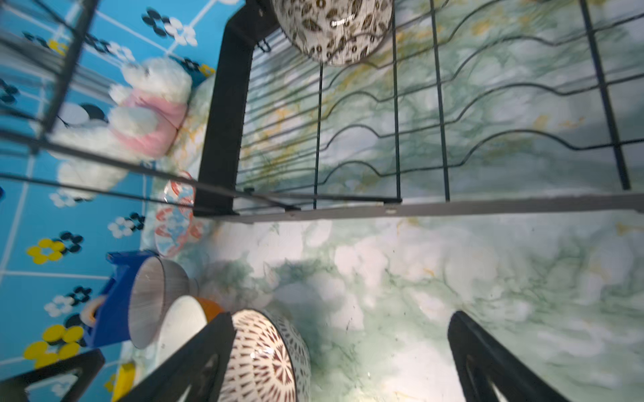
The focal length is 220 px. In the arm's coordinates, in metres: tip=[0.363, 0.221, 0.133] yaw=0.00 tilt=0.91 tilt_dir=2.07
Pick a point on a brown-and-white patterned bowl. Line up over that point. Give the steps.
Brown-and-white patterned bowl: at (336, 31)
Spot straight below the gripper: (410, 299)
Offset right in the image ~ -0.046 m
Offset up in the image ~ 0.268 m
Image right, in the arm's axes = (cos(yaw), sin(yaw)) = (cos(0.00), sin(0.00)) = (1.000, 0.000)
Image up, in the arm's axes = (-sin(yaw), cos(yaw)) = (0.000, 1.000)
Move = offset right * image right + offset up * image up = -0.046 * (1.000, 0.000) + 0.268 * (0.000, 1.000) = (-0.046, 0.268) m
Target = tip + move = (0.363, 0.221) + (-0.046, 0.268) = (0.317, 0.489) m
Distance to move = sqrt((-0.046)**2 + 0.268**2) = 0.272 m
Lined up already (within 0.02 m)? 0.272 >= 0.02, so no
